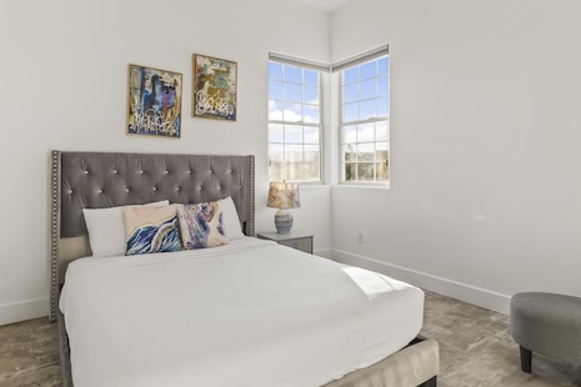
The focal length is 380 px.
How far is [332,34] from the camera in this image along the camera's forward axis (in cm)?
445

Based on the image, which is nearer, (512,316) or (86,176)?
(512,316)

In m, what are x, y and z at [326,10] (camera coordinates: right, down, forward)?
(0.42, -2.15, 4.38)

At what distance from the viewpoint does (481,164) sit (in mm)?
3090

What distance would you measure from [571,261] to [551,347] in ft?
2.94

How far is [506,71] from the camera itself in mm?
2885

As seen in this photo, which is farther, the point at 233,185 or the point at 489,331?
the point at 233,185

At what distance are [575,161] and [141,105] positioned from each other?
131 inches

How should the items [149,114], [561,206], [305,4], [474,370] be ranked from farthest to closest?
[305,4] > [149,114] > [561,206] > [474,370]

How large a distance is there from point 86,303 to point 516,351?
2475 mm

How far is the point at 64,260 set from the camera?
114 inches

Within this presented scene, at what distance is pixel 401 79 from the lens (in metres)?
3.71

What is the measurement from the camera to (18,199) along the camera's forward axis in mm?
2829

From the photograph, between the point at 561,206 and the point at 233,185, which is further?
the point at 233,185

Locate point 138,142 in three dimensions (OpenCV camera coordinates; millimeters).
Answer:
(-1321, -443, 3290)

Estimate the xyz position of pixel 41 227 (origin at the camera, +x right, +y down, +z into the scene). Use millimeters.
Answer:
(-1901, 258, 2932)

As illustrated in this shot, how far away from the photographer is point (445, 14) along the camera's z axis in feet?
10.8

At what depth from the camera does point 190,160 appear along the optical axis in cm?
345

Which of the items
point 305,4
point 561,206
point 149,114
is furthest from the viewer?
point 305,4

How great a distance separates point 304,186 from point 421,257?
1490 mm

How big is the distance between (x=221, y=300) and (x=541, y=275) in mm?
2335

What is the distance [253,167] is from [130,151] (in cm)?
116

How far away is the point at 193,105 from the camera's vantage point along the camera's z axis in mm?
3550
